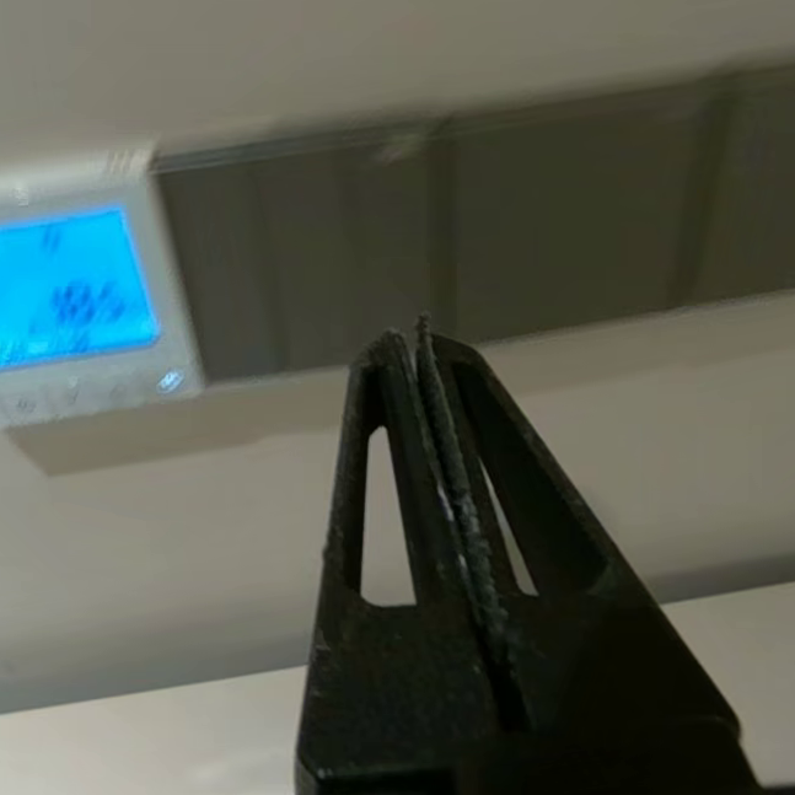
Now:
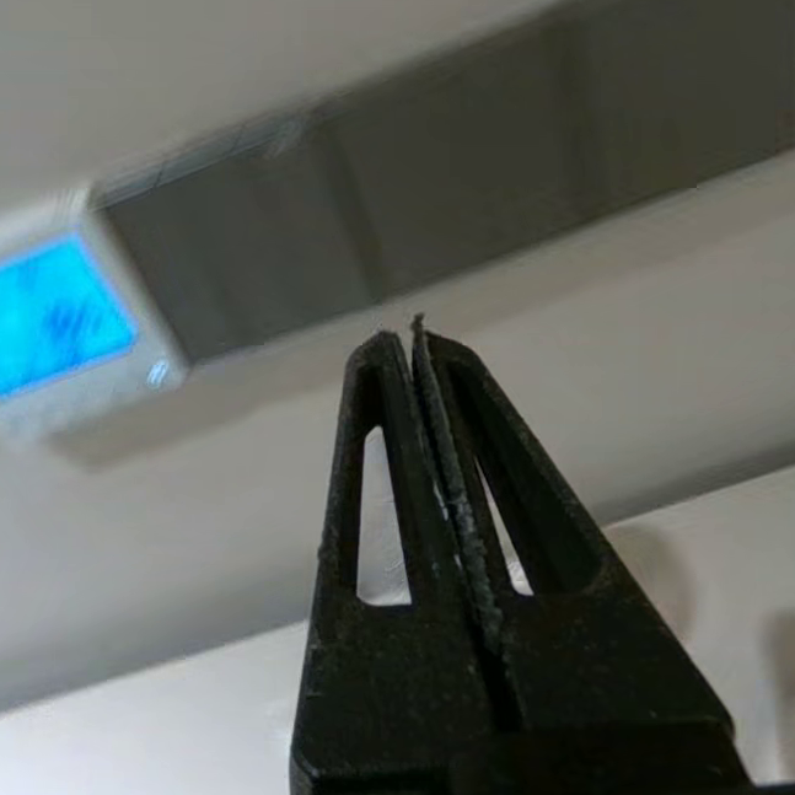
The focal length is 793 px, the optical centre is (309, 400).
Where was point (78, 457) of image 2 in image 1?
[43, 459]
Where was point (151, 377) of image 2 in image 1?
[163, 384]
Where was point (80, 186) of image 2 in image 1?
[141, 146]
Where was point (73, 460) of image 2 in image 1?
[37, 460]
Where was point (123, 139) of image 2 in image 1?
[208, 104]
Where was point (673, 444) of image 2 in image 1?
[669, 540]
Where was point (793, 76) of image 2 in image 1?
out of view
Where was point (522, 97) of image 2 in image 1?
[657, 163]
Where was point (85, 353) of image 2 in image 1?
[92, 341]
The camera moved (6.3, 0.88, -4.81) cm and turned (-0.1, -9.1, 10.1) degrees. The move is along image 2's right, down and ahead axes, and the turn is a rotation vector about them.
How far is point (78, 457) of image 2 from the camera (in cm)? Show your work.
Same point in image 1: (43, 459)
Lens distortion: small
Corrected for the turn = (43, 459) rotated by (0.1, 9.1, -10.1) degrees = (190, 489)
Shift in x = 190 − 78 = 112 px
Pixels from centre = 190 − 309 = -119 px
Depth = (focal length × move right − pixels from centre × move ahead) / shift = (793 × 6.3 − (-119) × (-4.81)) / 112 = (4995.9 − 572.39) / 112 = 4423.51 / 112 = 39.5 cm
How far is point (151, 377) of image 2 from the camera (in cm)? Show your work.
Same point in image 1: (163, 384)
Lens distortion: small
Corrected for the turn = (163, 384) rotated by (0.1, 9.1, -10.1) degrees = (289, 397)
Shift in x = 289 − 151 = 138 px
Pixels from centre = 289 − 309 = -20 px
Depth = (focal length × move right − pixels from centre × move ahead) / shift = (793 × 6.3 − (-20) × (-4.81)) / 138 = (4995.9 − 96.2) / 138 = 4899.7 / 138 = 35.5 cm
